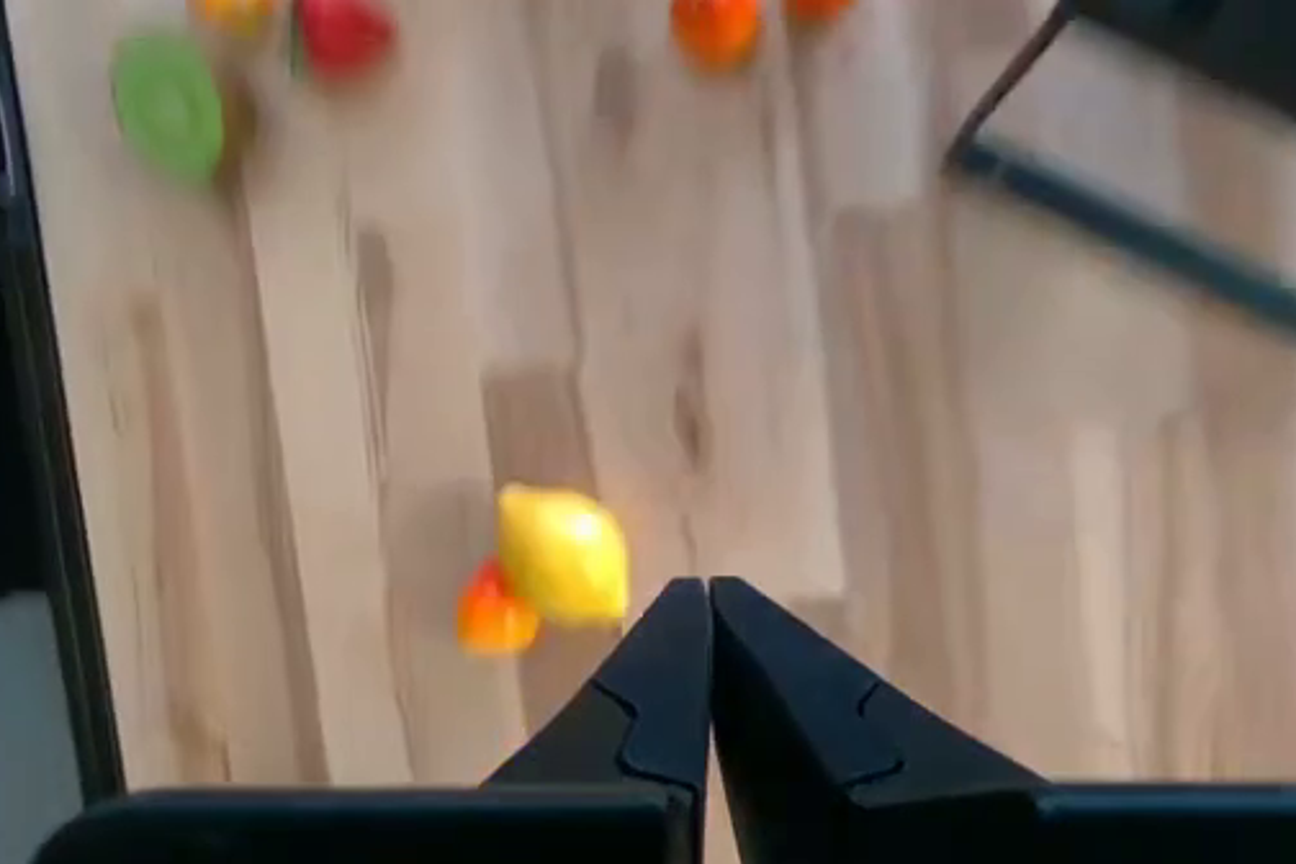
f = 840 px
If a robot mixed up left and right and fetched what it thought was the right one of the yellow lemon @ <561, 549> and the red strawberry @ <361, 39> in this image, which would it bring, the yellow lemon or the red strawberry @ <361, 39>?
the red strawberry
Would pushing the red strawberry @ <361, 39> away from the yellow lemon send it rightward in this image?
no
Scanning this photo from bottom to top, which do you reach first, the yellow lemon or the red strawberry @ <361, 39>?
the yellow lemon
Does a band rising from the image's bottom edge touch the yellow lemon before it touches the red strawberry @ <361, 39>?
yes
